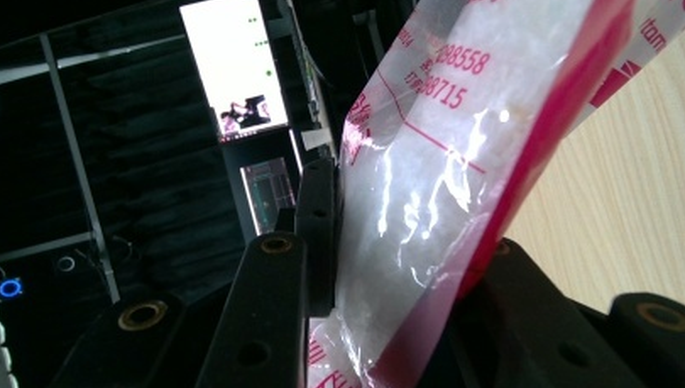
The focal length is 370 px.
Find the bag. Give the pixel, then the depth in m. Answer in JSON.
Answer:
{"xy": [438, 183], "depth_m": 0.069}

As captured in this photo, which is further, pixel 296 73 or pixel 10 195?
pixel 10 195

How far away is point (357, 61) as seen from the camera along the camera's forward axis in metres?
1.215

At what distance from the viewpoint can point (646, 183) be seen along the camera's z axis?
0.826ft

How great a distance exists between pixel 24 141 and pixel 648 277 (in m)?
3.307

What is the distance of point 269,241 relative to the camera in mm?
78

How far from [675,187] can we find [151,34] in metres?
2.998

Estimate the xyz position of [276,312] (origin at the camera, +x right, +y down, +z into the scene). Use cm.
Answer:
(-1.0, 1.9, 5.8)

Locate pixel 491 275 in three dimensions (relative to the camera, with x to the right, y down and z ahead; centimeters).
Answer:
(2.8, 1.5, 7.0)

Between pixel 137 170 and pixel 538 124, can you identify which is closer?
pixel 538 124

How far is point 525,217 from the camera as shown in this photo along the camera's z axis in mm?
414

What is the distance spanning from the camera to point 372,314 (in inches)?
3.16

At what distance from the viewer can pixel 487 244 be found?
0.063 metres

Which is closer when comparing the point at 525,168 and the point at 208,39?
the point at 525,168

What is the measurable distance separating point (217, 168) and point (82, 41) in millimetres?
1340

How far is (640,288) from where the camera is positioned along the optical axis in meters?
0.282

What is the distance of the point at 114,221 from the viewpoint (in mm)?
2459

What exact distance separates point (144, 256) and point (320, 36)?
201.7 centimetres
